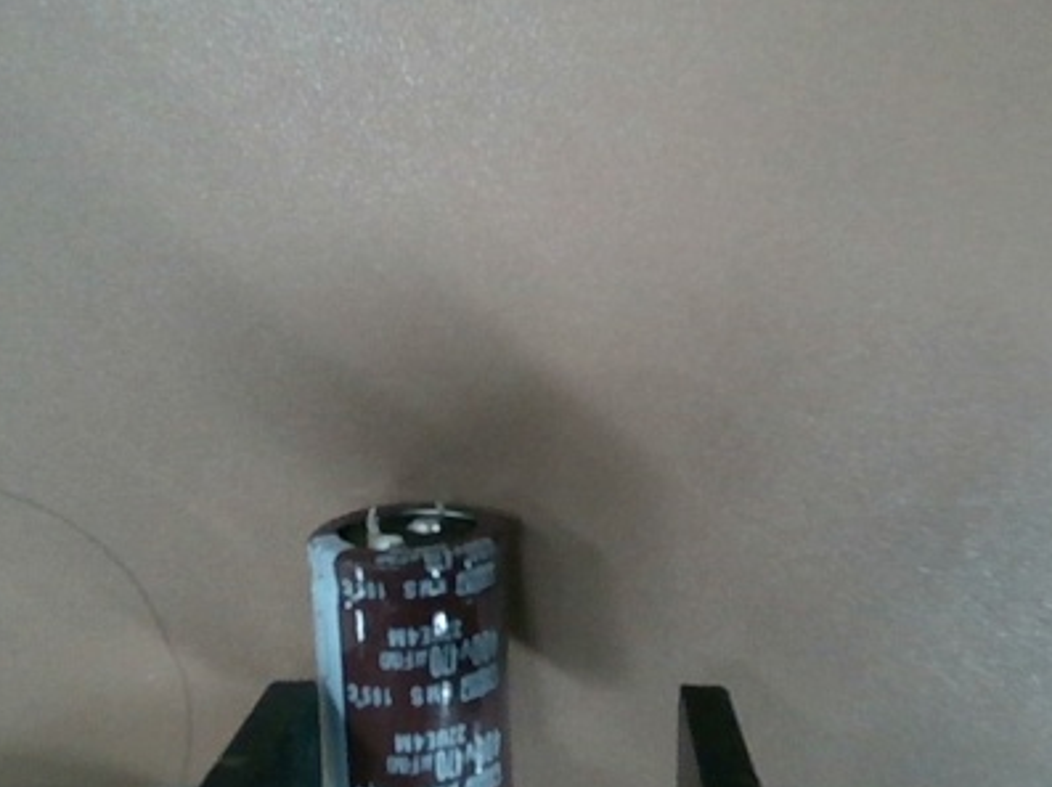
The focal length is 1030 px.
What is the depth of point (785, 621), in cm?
17.7
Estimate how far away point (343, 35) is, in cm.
16.1
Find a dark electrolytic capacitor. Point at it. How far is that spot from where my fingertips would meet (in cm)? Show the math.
Where the fingertips would meet: at (495, 770), depth ~ 16.4 cm
Dark electrolytic capacitor: at (406, 576), depth ~ 14.5 cm
Forward = object depth - fingertip depth = 14.5 - 16.4 = -1.9 cm
Right of the fingertips ~ -1.1 cm
Down from the fingertips ~ -3.5 cm
Total distance = sqrt(forward**2 + right**2 + down**2) = sqrt((-1.9)**2 + (-1.1)**2 + (-3.5)**2) = 4.1 cm
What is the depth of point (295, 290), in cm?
16.7
